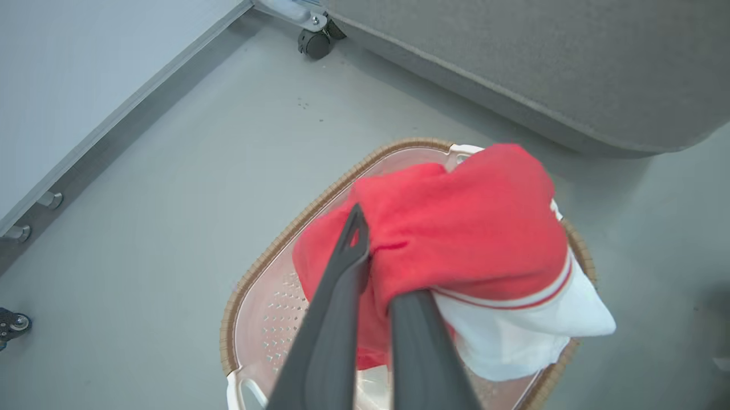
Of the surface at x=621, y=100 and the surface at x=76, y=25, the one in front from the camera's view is the surface at x=621, y=100.
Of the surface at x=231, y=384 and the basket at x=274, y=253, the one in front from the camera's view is the surface at x=231, y=384.
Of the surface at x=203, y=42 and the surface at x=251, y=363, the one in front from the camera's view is the surface at x=251, y=363.
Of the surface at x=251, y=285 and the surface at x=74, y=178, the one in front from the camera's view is the surface at x=251, y=285.
